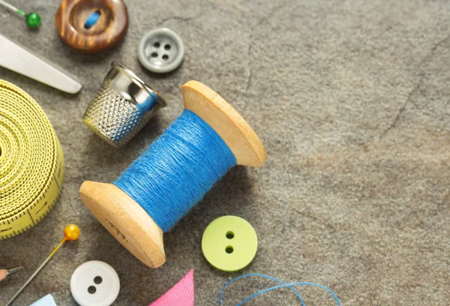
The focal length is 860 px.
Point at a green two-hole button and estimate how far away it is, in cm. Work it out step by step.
Pixel: (229, 243)
Endpoints: (202, 244), (257, 243)
Size in pixels = sqrt((257 - 202)**2 + (244 - 243)**2) = 55 px
Actual size ~ 1.7 cm
Depth = focal length * actual size / size in pixels = 860 * 1.7 / 55 = 26.6 cm
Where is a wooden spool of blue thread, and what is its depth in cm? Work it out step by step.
Pixel: (133, 213)
Endpoints: (112, 234), (235, 111)
Size in pixels = sqrt((235 - 112)**2 + (234 - 111)**2) = 174 px
Actual size ~ 5.0 cm
Depth = focal length * actual size / size in pixels = 860 * 5.0 / 174 = 24.7 cm
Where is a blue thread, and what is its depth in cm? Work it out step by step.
Pixel: (177, 169)
Endpoints: (141, 205), (214, 130)
Size in pixels = sqrt((214 - 141)**2 + (205 - 130)**2) = 105 px
Actual size ~ 3.1 cm
Depth = focal length * actual size / size in pixels = 860 * 3.1 / 105 = 25.4 cm
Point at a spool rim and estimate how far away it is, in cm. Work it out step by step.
Pixel: (225, 123)
Endpoints: (186, 82), (263, 162)
Size in pixels = sqrt((263 - 186)**2 + (162 - 82)**2) = 111 px
Actual size ~ 3.2 cm
Depth = focal length * actual size / size in pixels = 860 * 3.2 / 111 = 24.8 cm
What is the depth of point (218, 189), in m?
0.276
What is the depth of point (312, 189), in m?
0.277
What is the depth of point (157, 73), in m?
0.284
